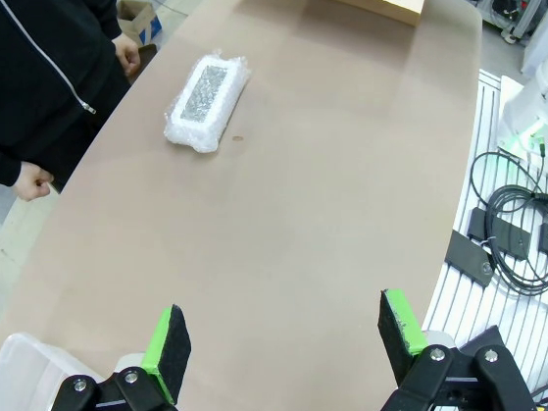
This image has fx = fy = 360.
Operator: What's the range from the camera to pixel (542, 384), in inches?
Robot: 19.8
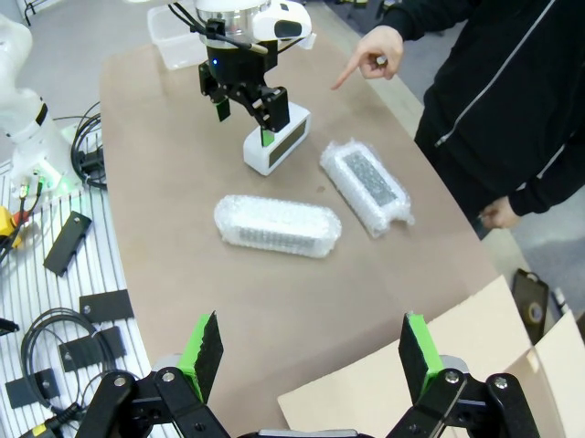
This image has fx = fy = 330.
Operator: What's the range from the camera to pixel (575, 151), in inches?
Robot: 17.8
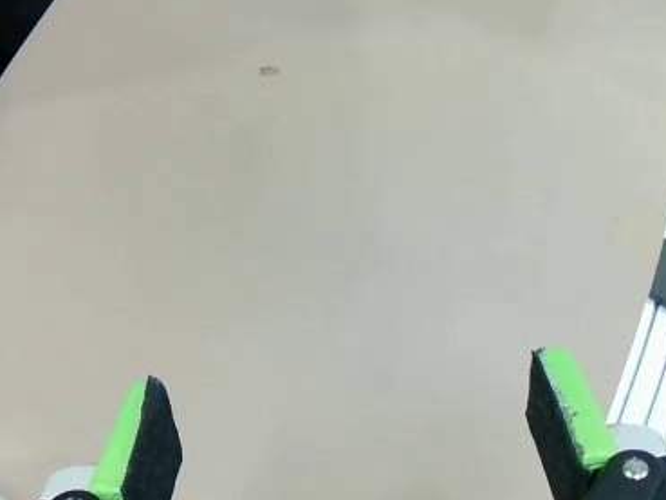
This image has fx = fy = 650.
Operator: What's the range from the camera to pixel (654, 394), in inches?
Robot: 23.2
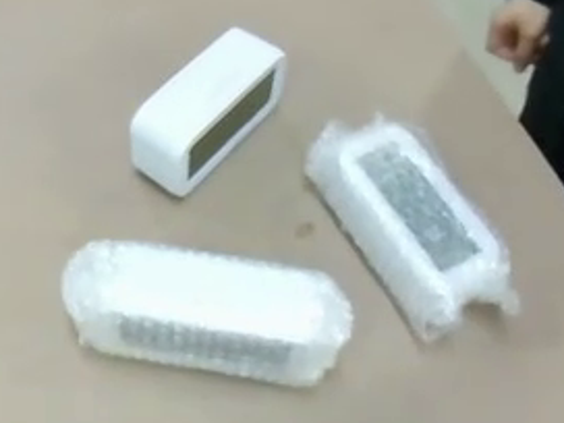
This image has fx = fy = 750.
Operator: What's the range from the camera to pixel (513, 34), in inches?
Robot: 34.3
